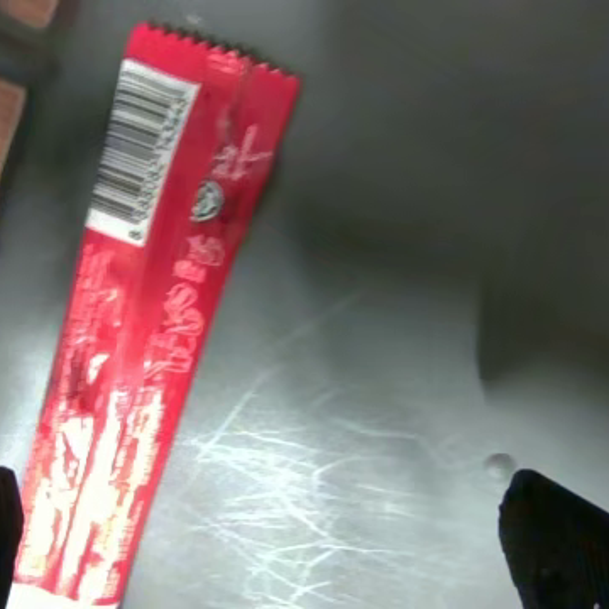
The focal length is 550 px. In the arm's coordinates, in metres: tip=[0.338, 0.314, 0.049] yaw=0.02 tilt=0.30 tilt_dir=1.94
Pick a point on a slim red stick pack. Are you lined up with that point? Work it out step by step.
Slim red stick pack: at (205, 102)
Spot straight below the gripper: (266, 430)
Error right in the picture ≈ -0.013 m
Error up in the picture ≈ 0.070 m
Picture right, in the arm's axes = (cos(yaw), sin(yaw)) = (cos(0.02), sin(0.02)) = (1.000, 0.020)
Picture up, in the arm's axes = (-sin(yaw), cos(yaw)) = (-0.020, 1.000)
Move = error right * picture right + error up * picture up = -0.013 * (1.000, 0.020) + 0.070 * (-0.020, 1.000) = (-0.014, 0.070) m
Goal = tip + move = (0.338, 0.314) + (-0.014, 0.070) = (0.324, 0.384) m
Distance to move = sqrt((-0.014)^2 + 0.070^2) = 0.071 m
Lined up (within 0.02 m)? 0.071 >= 0.02, so no
